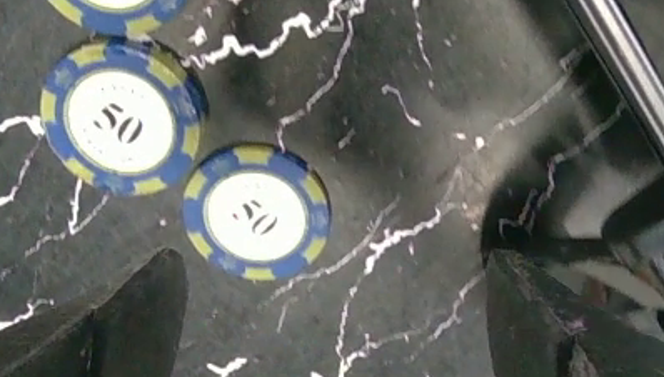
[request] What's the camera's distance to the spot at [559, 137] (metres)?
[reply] 0.182m
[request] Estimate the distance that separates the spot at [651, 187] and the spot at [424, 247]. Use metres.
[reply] 0.069m
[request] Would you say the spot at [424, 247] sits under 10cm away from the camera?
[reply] no
